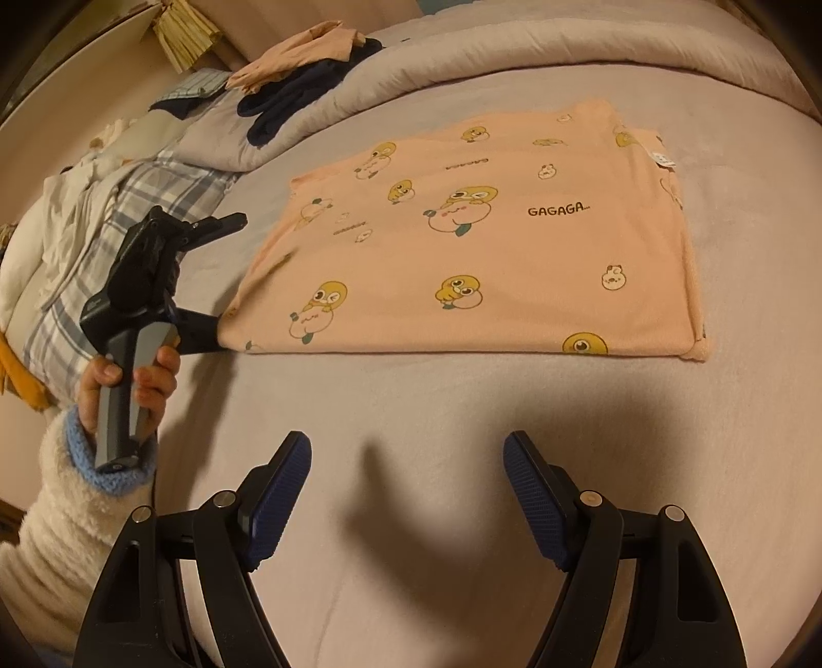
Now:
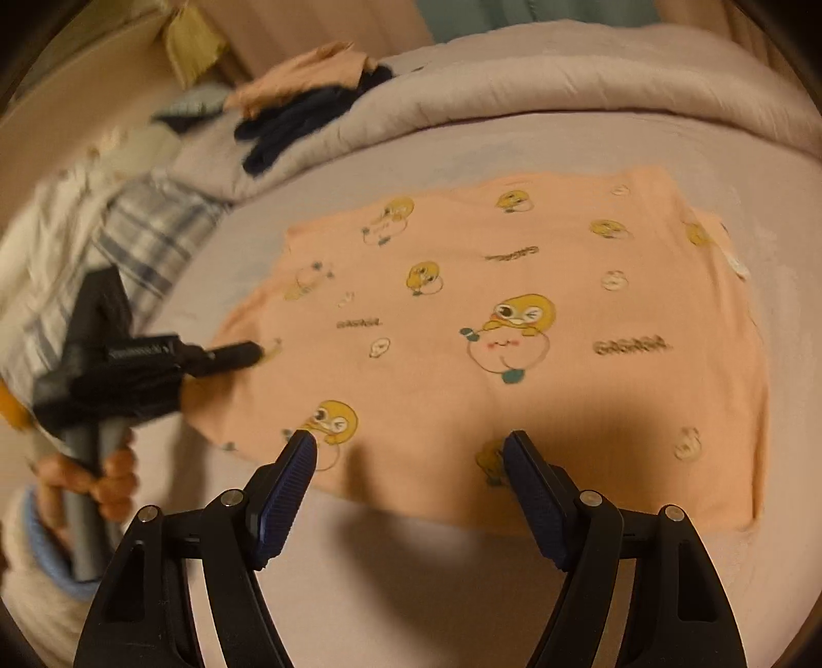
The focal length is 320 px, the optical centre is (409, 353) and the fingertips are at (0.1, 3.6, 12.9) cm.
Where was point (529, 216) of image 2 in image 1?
[486, 142]
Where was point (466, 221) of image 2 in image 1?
[437, 152]
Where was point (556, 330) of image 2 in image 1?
[498, 205]
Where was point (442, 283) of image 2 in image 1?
[414, 192]
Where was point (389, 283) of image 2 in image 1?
[374, 200]
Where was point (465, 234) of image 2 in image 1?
[434, 160]
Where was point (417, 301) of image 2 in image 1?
[396, 206]
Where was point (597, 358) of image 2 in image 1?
[529, 217]
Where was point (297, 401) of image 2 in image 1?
[302, 288]
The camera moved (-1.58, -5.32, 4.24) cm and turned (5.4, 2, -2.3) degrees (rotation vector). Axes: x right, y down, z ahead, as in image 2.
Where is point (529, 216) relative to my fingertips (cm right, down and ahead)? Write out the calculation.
In image 1: (486, 142)
Lens distortion: too large to triangulate
Estimated depth ≈ 16.8 cm
Right of the camera ≈ 7.1 cm
Down from the camera ≈ -8.1 cm
From the fingertips = (right, down, depth) - fingertips = (7.1, -8.1, 16.8) - (0.1, 3.6, 12.9) = (7.0, -11.7, 3.9) cm
Between the fingers? no
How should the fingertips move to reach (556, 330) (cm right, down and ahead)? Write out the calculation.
In image 1: (498, 205)
Lens distortion: too large to triangulate
Estimated depth ≈ 12.4 cm
Right of the camera ≈ 6.1 cm
Down from the camera ≈ -1.0 cm
From the fingertips = (right, down, depth) - fingertips = (6.1, -1.0, 12.4) - (0.1, 3.6, 12.9) = (6.0, -4.6, -0.5) cm
Between the fingers? no
